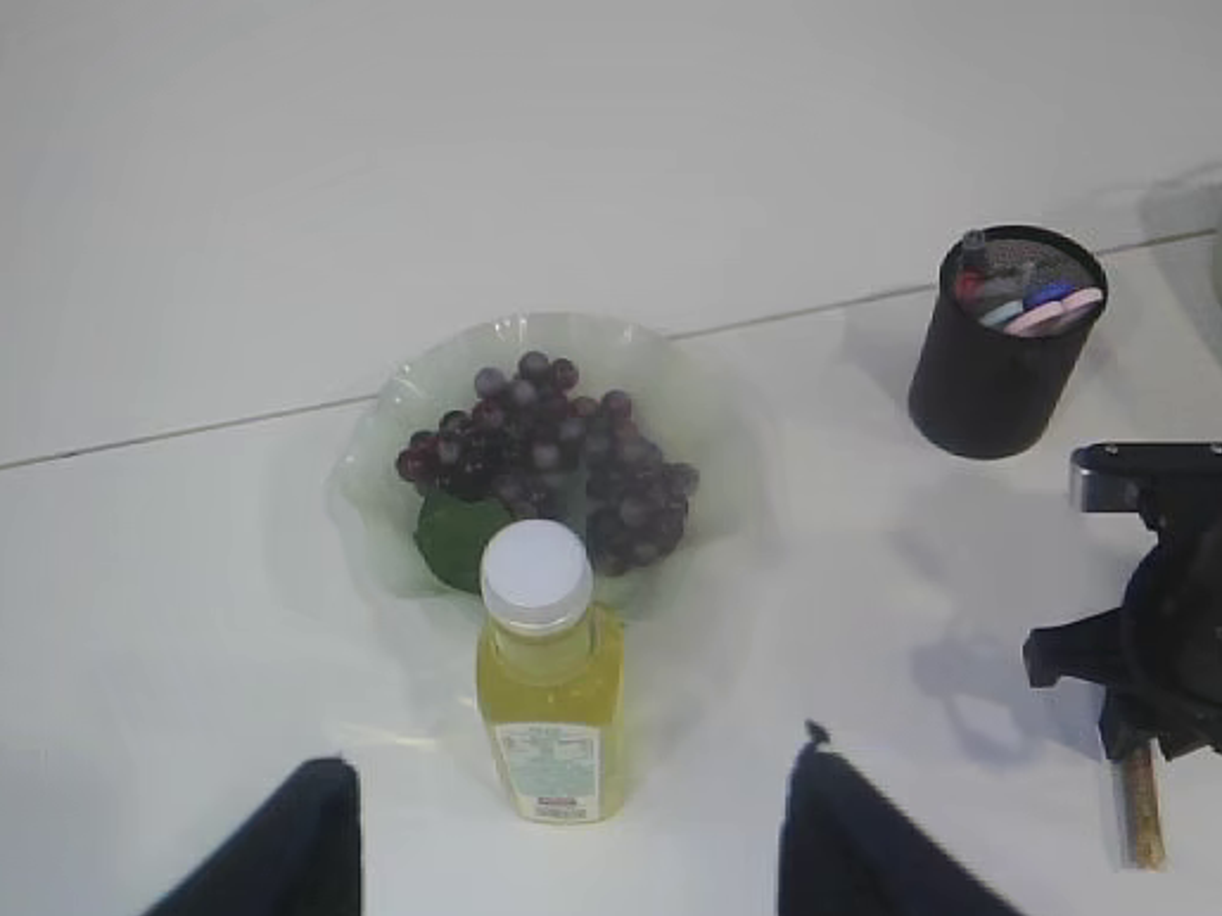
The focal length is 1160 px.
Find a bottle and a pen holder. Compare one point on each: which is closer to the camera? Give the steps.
Bottle: at (549, 691), depth ≈ 45.9 cm
Pen holder: at (1007, 345), depth ≈ 59.0 cm
Compare the depths: 45.9 < 59.0
Closer: bottle
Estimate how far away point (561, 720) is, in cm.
46.6
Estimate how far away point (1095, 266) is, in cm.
60.4
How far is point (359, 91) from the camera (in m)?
0.895
